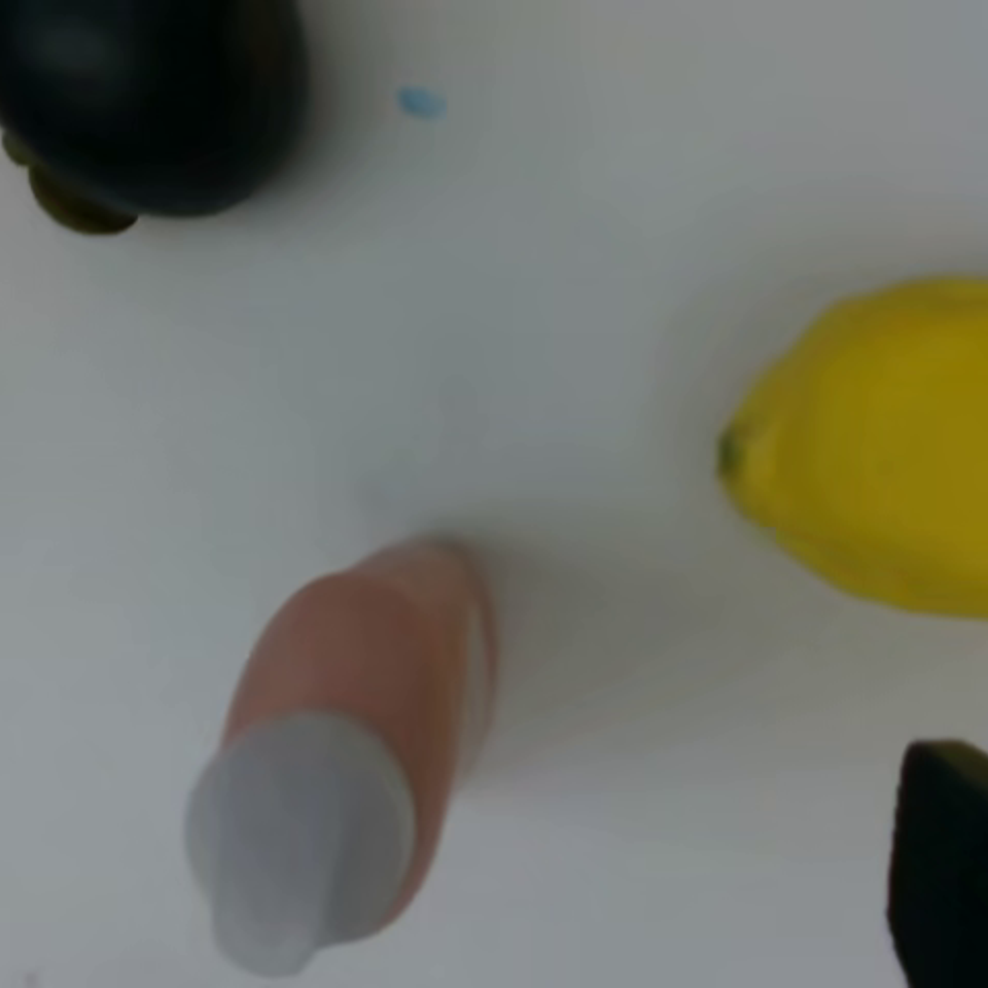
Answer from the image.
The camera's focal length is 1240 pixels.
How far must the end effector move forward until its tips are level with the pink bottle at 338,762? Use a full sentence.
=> Along where the gripper points, the separation between its tips and the pink bottle at 338,762 is 3.6 cm.
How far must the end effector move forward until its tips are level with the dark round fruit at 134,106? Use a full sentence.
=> Along where the gripper points, the separation between its tips and the dark round fruit at 134,106 is 12.1 cm.
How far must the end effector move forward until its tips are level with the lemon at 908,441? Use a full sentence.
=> Along where the gripper points, the separation between its tips and the lemon at 908,441 is 9.4 cm.
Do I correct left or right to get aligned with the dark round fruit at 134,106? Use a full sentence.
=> In this image, the dark round fruit at 134,106 sits on the gripper's left.
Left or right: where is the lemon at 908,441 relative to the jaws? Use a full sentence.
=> In the photo, the lemon at 908,441 is found to the right of the gripper.
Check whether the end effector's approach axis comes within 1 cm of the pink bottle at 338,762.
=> no
